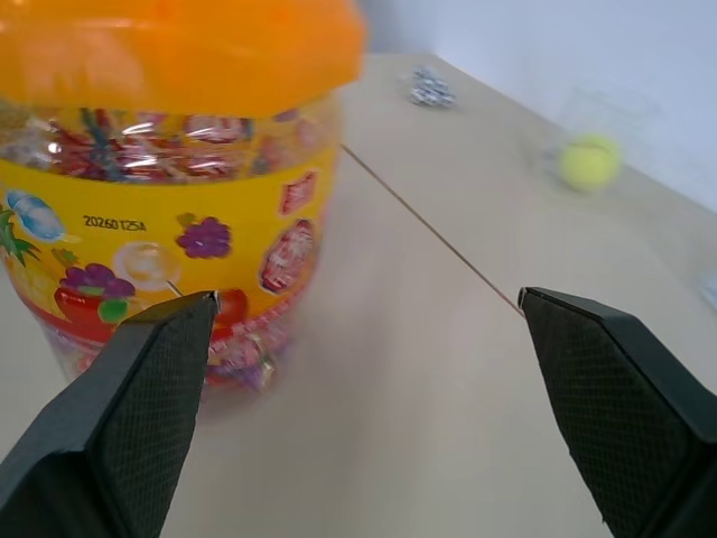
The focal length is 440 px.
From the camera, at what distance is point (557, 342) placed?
88 millimetres

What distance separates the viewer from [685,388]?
61mm

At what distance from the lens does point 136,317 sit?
79 millimetres

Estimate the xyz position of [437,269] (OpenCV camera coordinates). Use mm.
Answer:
(65, 1, 326)

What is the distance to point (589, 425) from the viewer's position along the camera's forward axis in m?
0.075

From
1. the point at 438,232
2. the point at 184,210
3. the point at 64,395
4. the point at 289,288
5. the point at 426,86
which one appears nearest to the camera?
the point at 64,395

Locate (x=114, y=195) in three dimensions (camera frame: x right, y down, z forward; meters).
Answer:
(-0.056, -0.017, 0.104)

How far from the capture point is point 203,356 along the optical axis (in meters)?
0.094

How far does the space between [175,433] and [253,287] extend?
69 millimetres

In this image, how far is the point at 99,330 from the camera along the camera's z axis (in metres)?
0.133

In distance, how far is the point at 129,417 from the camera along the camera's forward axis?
6.2cm

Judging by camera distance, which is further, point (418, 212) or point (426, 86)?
point (426, 86)

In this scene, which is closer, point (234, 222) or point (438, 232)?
point (234, 222)

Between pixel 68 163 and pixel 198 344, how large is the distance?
54 mm

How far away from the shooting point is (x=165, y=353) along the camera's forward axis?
0.241 ft

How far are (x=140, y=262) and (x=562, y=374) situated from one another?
0.346 ft

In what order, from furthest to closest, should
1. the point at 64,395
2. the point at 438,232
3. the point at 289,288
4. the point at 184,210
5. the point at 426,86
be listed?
the point at 426,86, the point at 438,232, the point at 289,288, the point at 184,210, the point at 64,395

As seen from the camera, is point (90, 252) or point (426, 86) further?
point (426, 86)

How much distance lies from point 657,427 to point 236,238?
4.05 inches

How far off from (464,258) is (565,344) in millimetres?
264

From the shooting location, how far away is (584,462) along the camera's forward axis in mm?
77

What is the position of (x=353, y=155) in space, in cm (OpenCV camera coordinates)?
(0.4, -11.2, 44.1)
